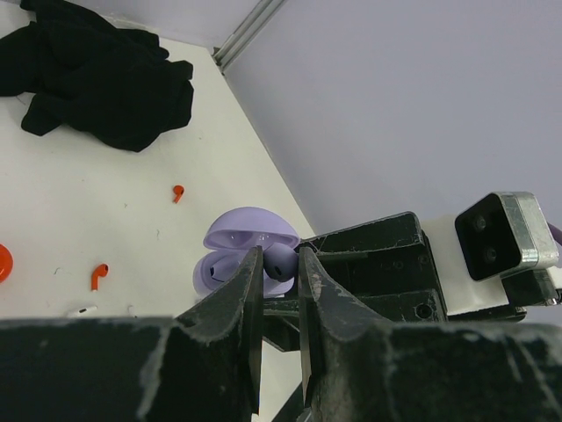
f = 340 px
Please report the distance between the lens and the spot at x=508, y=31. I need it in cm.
About 57.5 cm

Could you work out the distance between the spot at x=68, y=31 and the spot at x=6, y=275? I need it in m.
About 0.308 m

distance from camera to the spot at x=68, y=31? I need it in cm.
About 43.0 cm

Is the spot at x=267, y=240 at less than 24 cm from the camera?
Yes

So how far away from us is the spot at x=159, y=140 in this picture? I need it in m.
About 0.569 m

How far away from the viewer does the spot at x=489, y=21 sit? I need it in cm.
About 58.6 cm

